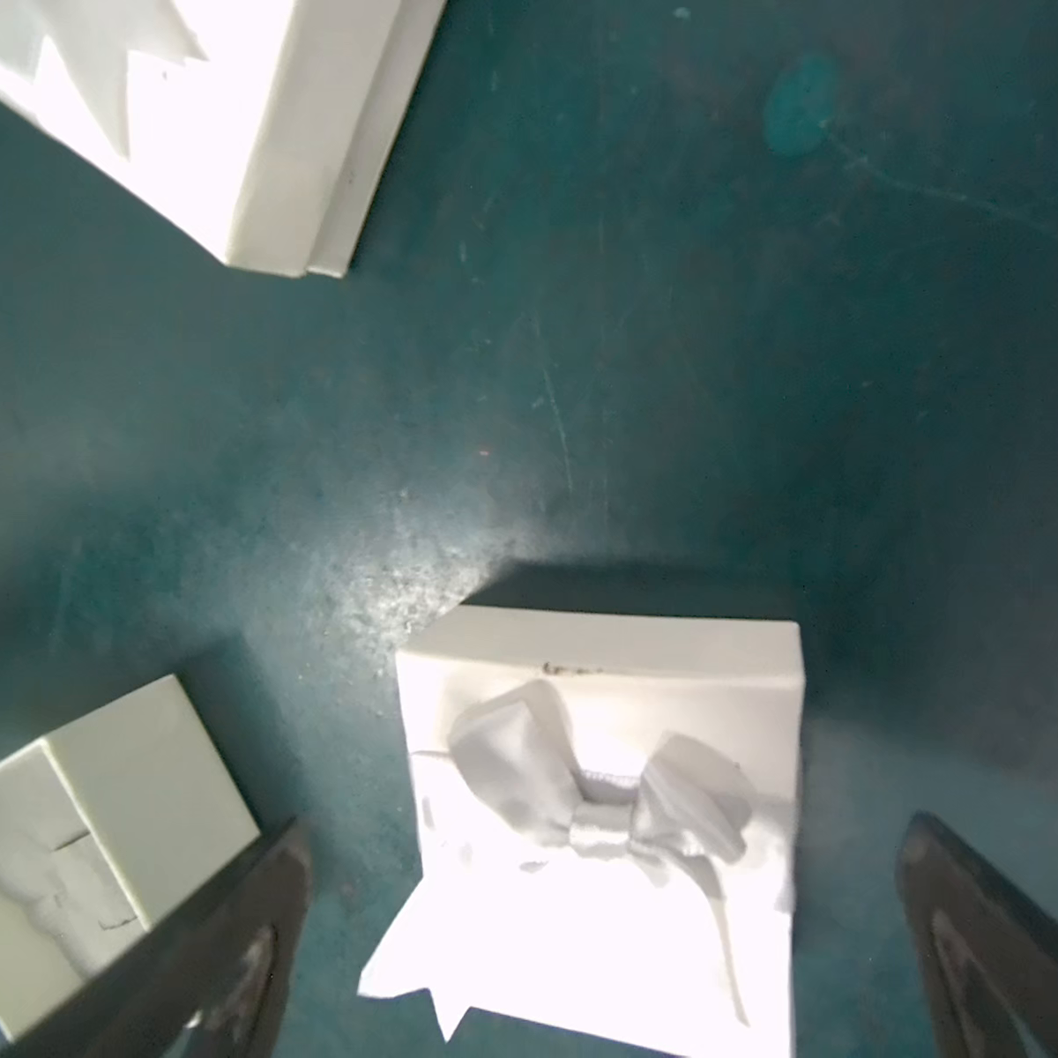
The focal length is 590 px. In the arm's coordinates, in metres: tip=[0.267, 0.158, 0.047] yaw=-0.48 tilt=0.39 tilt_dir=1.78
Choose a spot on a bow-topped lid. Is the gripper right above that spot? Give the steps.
Bow-topped lid: at (647, 935)
Going straight down, the gripper lands at: (612, 812)
Offset right in the image ≈ 0.007 m
Offset up in the image ≈ -0.024 m
Image right, in the arm's axes = (cos(yaw), sin(yaw)) = (cos(-0.48), sin(-0.48)) = (0.887, -0.462)
Image up, in the arm's axes = (-sin(yaw), cos(yaw)) = (0.462, 0.887)
Move = offset right × image right + offset up × image up = 0.007 × (0.887, -0.462) + (-0.024) × (0.462, 0.887) = (-0.005, -0.025) m
New position = tip + move = (0.267, 0.158) + (-0.005, -0.025) = (0.262, 0.133) m
Length of the move = √((-0.005)² + (-0.025)²) = 0.025 m
Lined up (within 0.02 m)? 0.025 ≥ 0.02, so no
